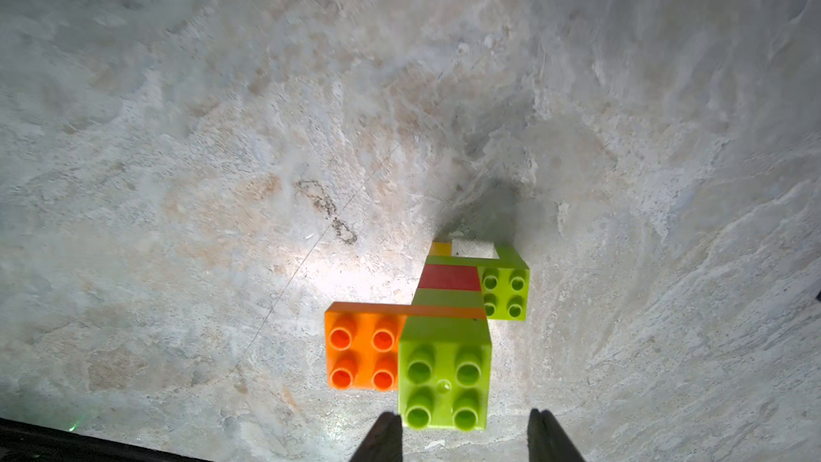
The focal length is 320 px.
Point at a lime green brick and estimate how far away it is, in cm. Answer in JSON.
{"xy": [446, 346], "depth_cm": 12.1}
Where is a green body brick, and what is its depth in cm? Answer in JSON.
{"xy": [503, 272], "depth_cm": 20.3}
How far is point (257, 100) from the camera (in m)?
0.21
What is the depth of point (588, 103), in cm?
21.7
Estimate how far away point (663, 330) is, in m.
0.28
